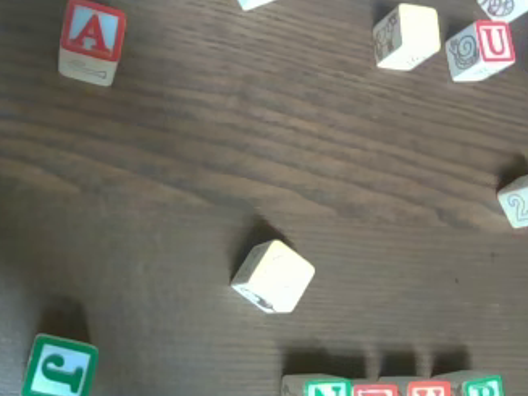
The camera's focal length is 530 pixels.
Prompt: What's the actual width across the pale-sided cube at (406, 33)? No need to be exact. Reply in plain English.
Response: The real-world width of the pale-sided cube at (406, 33) is close to 0.04 m.

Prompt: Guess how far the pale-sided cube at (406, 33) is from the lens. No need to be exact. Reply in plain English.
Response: In camera coordinates, the pale-sided cube at (406, 33) has a depth of 0.33 m.

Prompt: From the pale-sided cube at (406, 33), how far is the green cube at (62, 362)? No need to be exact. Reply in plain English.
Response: The segment joining the pale-sided cube at (406, 33) and the green cube at (62, 362) has a length of 0.29 m.

